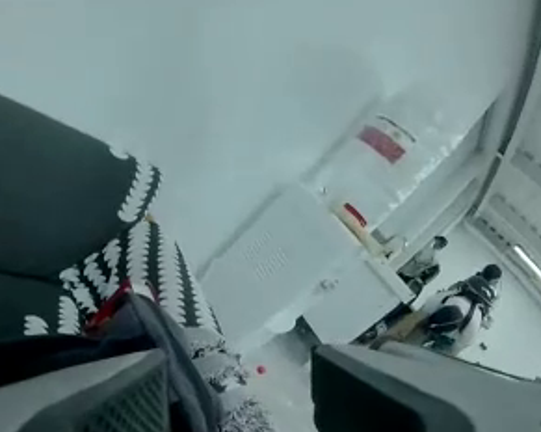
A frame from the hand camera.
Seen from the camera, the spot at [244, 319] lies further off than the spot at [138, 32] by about 449 mm.
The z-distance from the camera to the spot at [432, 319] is 2015 mm.
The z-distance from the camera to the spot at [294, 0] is 528 mm.
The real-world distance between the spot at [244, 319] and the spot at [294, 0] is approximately 872 mm.
